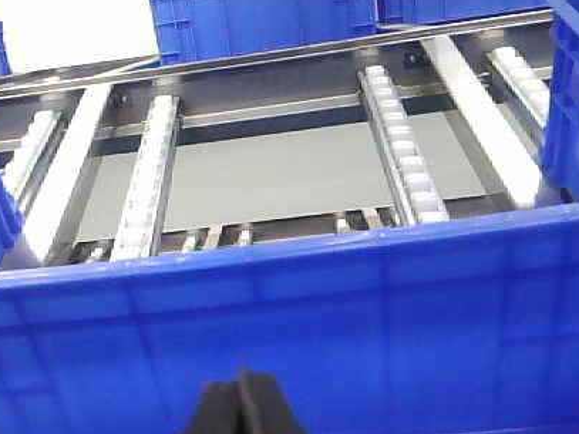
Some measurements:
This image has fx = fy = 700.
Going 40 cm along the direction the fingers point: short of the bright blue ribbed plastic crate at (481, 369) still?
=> no
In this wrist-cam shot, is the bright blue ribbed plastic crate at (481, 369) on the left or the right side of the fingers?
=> right
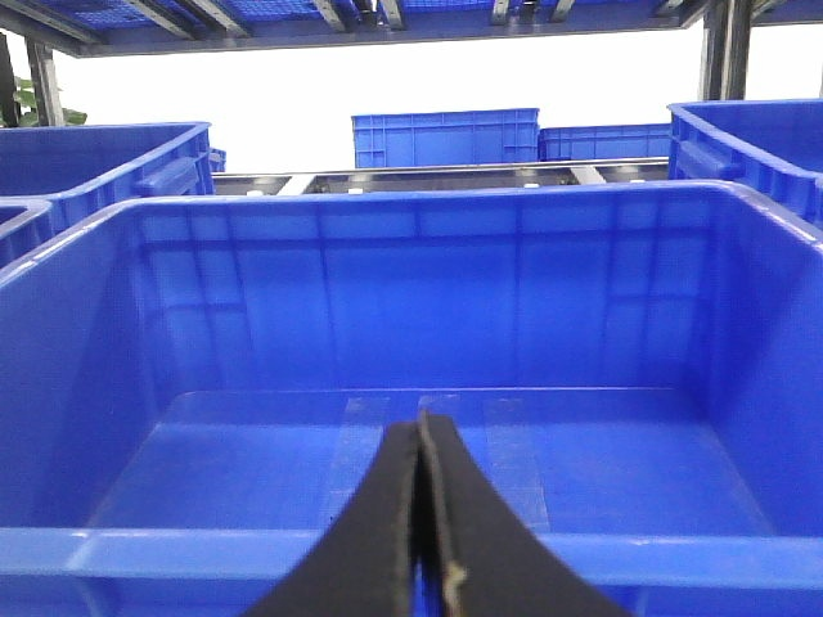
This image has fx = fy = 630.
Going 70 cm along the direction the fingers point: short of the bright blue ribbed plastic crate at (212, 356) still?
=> no
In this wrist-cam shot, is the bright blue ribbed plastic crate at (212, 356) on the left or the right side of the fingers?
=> left
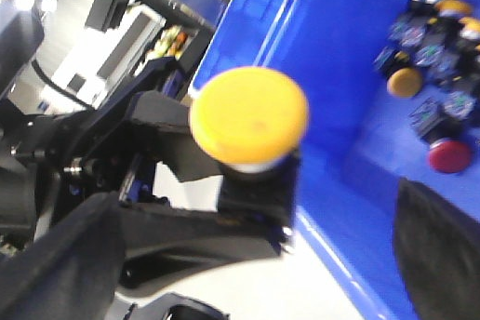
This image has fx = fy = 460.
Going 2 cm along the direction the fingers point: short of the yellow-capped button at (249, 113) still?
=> yes
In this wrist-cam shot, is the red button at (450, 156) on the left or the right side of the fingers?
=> right
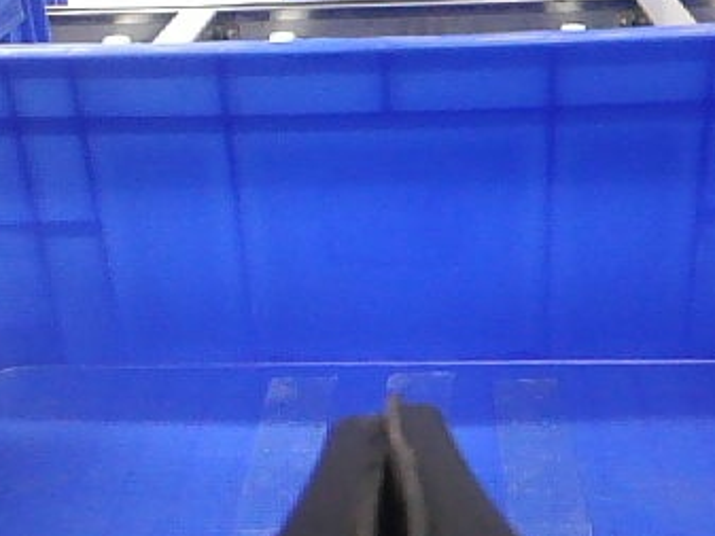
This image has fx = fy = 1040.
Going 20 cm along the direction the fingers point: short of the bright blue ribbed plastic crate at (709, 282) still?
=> yes
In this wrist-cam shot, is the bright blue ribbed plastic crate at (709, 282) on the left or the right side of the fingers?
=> right
